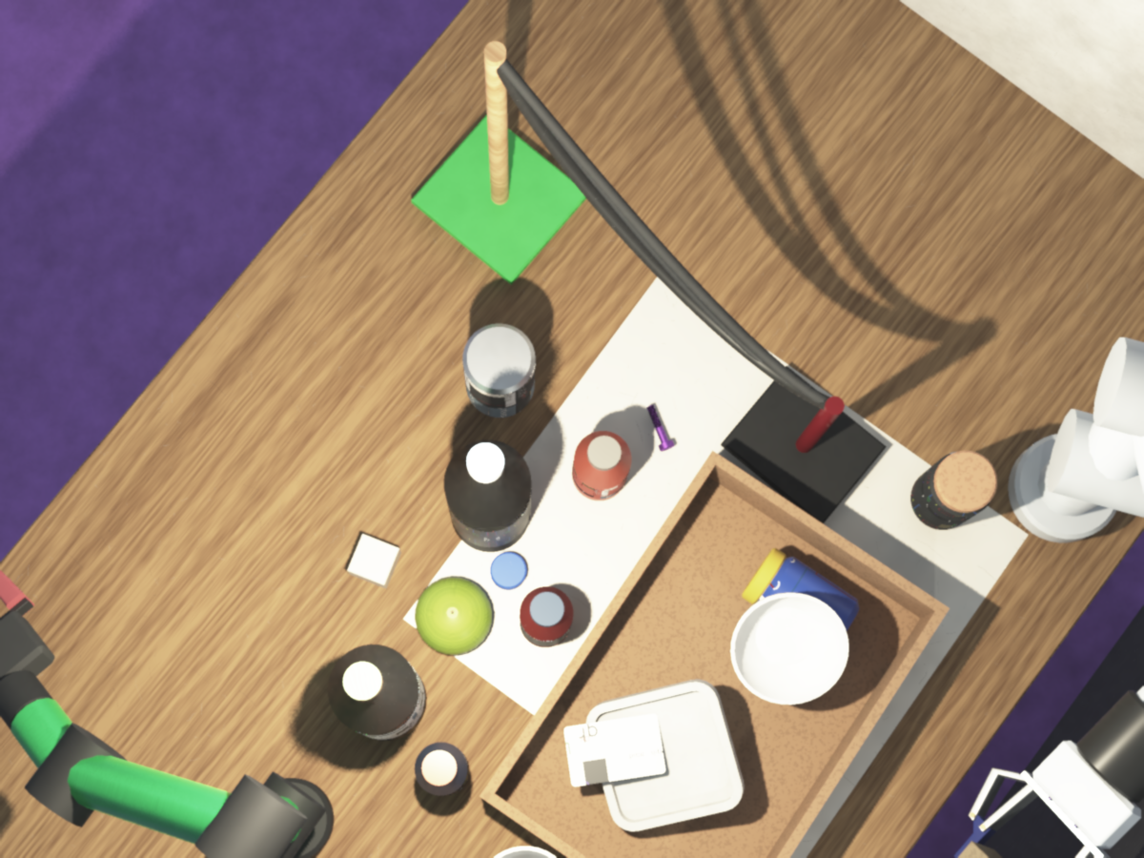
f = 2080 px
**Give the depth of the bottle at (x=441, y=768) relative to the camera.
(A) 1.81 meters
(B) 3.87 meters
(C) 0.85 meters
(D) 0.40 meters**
(A) 1.81 meters

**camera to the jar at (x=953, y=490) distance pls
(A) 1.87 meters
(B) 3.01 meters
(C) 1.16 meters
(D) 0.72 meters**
(A) 1.87 meters

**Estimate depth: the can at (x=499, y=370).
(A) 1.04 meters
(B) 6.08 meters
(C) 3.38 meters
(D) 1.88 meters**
(D) 1.88 meters

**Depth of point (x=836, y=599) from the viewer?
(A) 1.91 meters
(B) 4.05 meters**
(A) 1.91 meters

